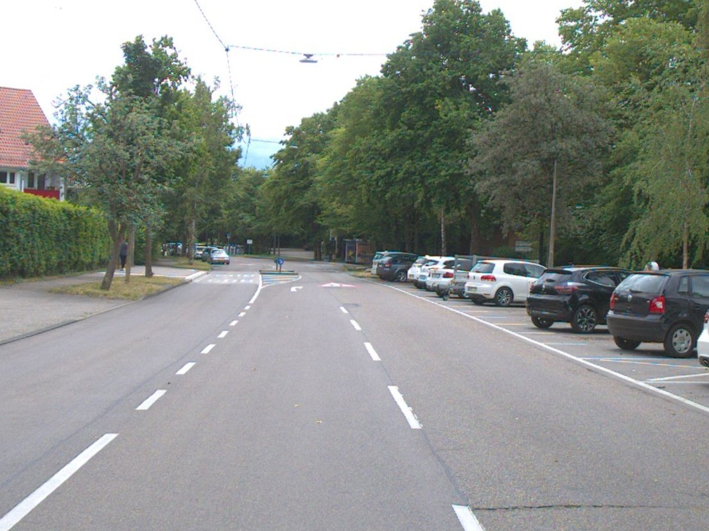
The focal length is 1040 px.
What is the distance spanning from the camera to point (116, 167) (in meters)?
31.2

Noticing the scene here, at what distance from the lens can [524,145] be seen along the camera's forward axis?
139 ft

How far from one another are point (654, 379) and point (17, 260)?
27.1 m

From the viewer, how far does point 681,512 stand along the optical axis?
644 centimetres

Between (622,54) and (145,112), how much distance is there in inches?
1123

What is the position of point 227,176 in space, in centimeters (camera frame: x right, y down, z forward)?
(-935, -632, 7650)

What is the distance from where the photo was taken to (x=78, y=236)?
46.7 meters

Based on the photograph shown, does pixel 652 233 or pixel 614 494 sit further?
pixel 652 233

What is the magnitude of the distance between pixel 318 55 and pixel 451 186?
32.5 metres

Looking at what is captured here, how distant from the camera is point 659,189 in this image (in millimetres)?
28567

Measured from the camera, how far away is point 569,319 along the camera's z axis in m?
22.6

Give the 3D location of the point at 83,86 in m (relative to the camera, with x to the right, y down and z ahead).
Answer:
(-8.17, -5.14, 31.30)

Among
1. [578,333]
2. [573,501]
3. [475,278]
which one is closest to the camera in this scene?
[573,501]

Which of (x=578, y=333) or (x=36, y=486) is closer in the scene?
(x=36, y=486)

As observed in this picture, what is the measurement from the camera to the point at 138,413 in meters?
10.2

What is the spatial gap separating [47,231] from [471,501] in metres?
36.0

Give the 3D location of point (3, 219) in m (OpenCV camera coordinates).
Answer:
(-11.29, -1.41, 33.36)

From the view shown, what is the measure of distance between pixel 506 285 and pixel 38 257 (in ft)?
57.2

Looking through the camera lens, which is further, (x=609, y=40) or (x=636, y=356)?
(x=609, y=40)

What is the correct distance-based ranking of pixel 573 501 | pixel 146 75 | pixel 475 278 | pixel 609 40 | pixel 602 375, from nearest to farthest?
pixel 573 501, pixel 602 375, pixel 475 278, pixel 146 75, pixel 609 40

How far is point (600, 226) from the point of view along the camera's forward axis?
5056 cm

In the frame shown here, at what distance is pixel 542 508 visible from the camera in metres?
6.61

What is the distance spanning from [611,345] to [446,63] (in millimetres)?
43433
